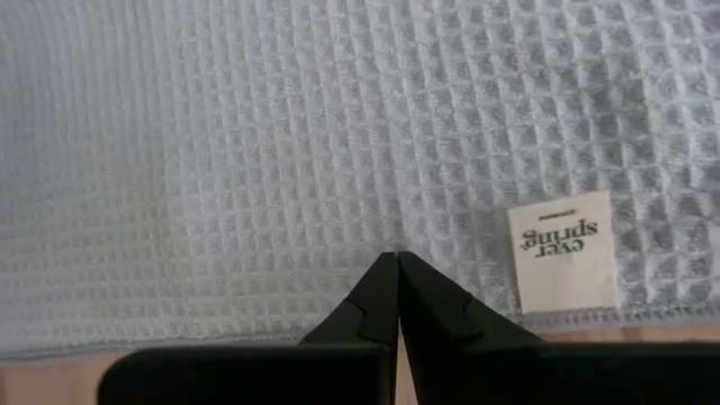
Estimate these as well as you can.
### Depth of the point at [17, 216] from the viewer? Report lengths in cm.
18.5 centimeters

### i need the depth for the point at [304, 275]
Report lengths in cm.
13.4 centimeters

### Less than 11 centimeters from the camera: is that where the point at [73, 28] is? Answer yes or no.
no

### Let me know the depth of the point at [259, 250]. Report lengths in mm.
140 millimeters

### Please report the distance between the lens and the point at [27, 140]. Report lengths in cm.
18.5 centimeters

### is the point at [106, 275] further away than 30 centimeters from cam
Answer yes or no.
no

